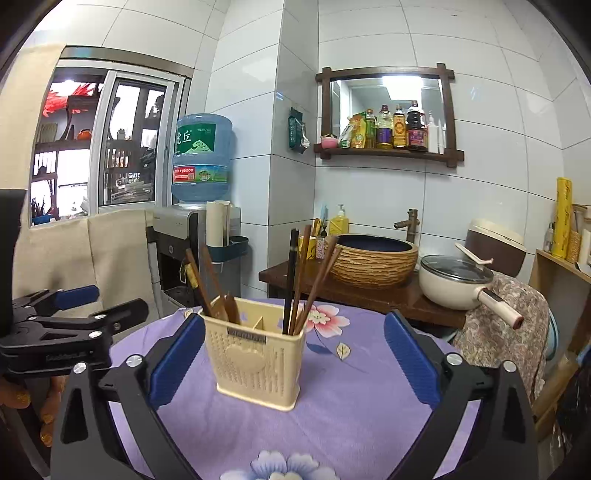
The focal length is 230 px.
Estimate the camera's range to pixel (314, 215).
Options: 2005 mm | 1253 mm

1253 mm

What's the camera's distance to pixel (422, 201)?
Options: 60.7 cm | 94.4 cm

94.4 cm

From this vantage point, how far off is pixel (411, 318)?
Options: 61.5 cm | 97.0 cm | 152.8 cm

61.5 cm

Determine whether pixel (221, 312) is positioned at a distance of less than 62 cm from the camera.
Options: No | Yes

Yes

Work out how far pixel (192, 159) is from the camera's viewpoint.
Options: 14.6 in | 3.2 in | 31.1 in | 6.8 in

31.1 in

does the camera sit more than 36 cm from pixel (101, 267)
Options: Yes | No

Yes

